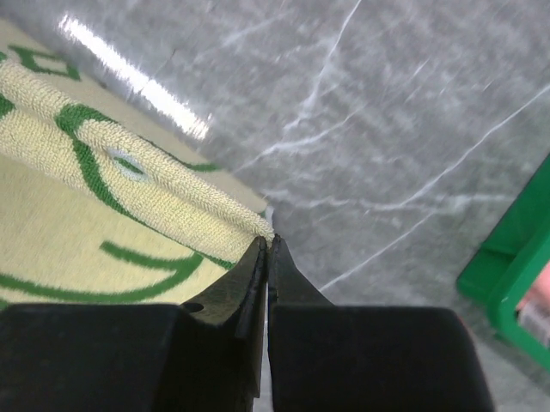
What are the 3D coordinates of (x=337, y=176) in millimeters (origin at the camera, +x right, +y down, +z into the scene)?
(40, -20, 244)

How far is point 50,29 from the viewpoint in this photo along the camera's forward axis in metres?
0.208

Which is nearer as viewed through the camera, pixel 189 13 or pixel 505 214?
pixel 189 13

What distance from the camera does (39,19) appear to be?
8.13 inches

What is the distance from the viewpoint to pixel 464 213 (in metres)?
0.263

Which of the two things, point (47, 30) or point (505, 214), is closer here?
point (47, 30)

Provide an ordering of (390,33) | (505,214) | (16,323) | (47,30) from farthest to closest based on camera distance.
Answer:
(505,214) > (390,33) > (47,30) > (16,323)

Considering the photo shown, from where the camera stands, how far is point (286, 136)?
23.6 cm

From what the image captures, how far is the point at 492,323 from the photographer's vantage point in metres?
0.214

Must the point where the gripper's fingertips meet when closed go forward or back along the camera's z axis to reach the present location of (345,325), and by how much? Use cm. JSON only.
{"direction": "back", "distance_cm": 11.7}

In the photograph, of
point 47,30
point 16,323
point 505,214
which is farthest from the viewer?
point 505,214

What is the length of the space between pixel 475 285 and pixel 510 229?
5.0 cm

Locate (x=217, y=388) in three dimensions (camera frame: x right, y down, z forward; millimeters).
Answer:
(-10, 29, 53)

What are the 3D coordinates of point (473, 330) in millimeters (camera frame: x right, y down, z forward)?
(155, 102, 272)

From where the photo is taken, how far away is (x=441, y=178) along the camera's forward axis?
25.8 cm

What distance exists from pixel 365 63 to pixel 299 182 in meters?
0.098

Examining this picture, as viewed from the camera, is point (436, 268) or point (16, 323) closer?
point (16, 323)

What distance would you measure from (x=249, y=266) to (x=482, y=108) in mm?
246

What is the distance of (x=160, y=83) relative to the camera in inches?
8.68

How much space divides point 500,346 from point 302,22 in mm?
299

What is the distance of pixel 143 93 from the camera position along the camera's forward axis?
8.63 inches

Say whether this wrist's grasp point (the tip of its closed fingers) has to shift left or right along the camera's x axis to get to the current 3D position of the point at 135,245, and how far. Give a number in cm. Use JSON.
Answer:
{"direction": "left", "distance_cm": 9.1}

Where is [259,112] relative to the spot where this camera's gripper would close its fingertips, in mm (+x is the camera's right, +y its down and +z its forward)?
(-10, -82, 83)

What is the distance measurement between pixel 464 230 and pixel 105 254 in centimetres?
26.4

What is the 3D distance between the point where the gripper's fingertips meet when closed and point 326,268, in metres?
0.109

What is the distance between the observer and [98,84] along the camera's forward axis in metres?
0.214

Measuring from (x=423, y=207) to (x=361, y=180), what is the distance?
5.4cm
